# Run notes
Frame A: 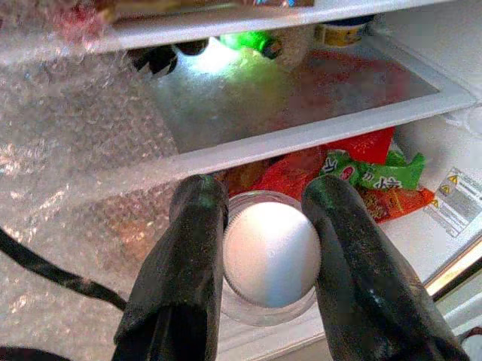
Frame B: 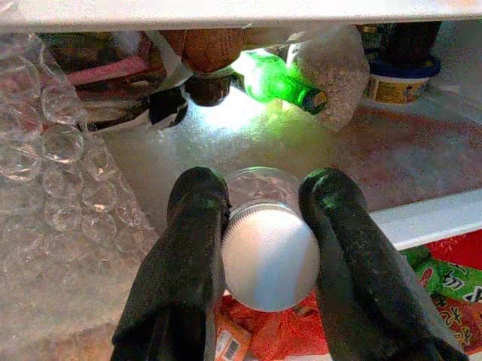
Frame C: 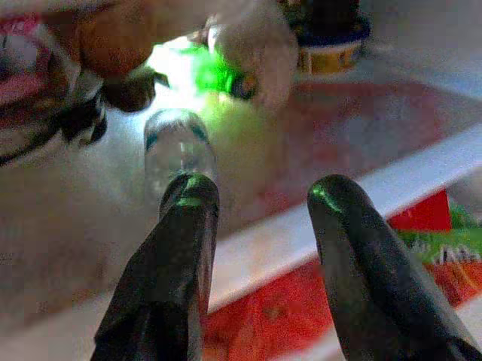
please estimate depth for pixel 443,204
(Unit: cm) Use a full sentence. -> Pixel 443,204 sits 28.3 cm from the camera.
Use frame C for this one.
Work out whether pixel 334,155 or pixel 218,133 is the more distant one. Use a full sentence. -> Between pixel 334,155 and pixel 218,133, the more distant from the lens is pixel 218,133.
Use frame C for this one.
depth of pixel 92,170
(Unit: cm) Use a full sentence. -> The estimated depth of pixel 92,170 from the camera is 27.7 cm.
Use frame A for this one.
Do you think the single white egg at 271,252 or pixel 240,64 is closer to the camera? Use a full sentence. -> Weighing the single white egg at 271,252 against pixel 240,64 for camera distance, the nearer is the single white egg at 271,252.
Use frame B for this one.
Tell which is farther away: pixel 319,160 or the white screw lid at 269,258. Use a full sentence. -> Ranking pixel 319,160 and the white screw lid at 269,258 by depth, the farther comes out as pixel 319,160.
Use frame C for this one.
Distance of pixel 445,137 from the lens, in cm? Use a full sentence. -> The picture puts pixel 445,137 at a depth of 25.6 cm.
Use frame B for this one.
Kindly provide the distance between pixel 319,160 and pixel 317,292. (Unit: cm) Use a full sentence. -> The vector from pixel 319,160 to pixel 317,292 has a length of 24.0 cm.
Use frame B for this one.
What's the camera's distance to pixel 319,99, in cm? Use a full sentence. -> The z-distance from the camera to pixel 319,99 is 35.8 cm.
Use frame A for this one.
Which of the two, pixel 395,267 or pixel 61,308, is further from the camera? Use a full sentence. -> Looking at pixel 395,267 and pixel 61,308, the one further back is pixel 61,308.
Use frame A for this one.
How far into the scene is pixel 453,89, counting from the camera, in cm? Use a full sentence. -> Relative to the camera, pixel 453,89 sits at a depth of 42.5 cm.
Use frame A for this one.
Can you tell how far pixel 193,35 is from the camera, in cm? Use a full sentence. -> Pixel 193,35 appears at a camera distance of 20.8 cm.
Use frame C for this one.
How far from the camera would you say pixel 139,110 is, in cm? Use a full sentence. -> Along the camera's viewing axis, pixel 139,110 is 36.8 cm out.
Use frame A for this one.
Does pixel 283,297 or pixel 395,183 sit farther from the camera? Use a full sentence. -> For pixel 283,297 versus pixel 395,183, the deeper object is pixel 395,183.
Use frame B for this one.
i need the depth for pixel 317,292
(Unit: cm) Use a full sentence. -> Looking through the camera, pixel 317,292 is about 8.4 cm away.
